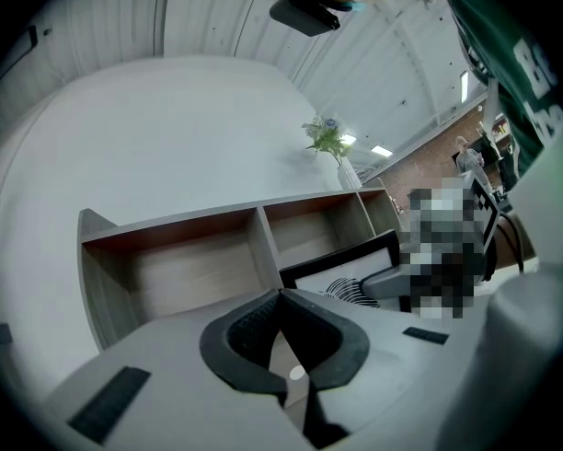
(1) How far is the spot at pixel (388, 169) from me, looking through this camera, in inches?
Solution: 192.3 in
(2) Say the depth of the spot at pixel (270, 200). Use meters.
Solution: 0.273 m
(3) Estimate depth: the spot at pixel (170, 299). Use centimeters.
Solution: 25.1 cm
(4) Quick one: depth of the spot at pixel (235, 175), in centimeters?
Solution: 42.5 cm
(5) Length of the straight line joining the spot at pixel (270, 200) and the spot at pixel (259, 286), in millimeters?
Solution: 228 mm
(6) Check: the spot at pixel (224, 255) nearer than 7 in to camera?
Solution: No
